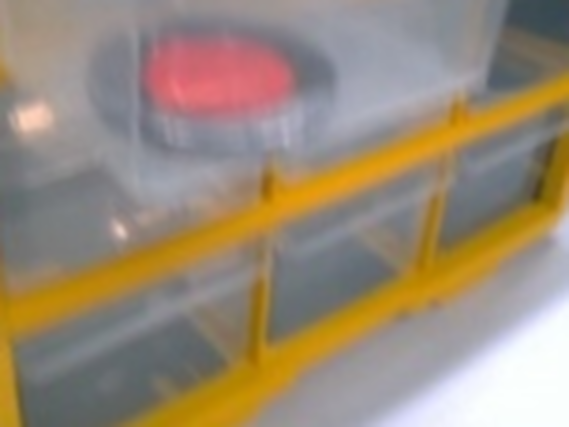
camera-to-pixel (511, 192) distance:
20.0in
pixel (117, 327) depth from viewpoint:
11.9in
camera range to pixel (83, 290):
11.3in
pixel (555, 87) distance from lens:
18.2in
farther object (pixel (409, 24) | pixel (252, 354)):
pixel (252, 354)
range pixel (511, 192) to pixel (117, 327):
11.5in
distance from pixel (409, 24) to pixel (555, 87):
11.3in
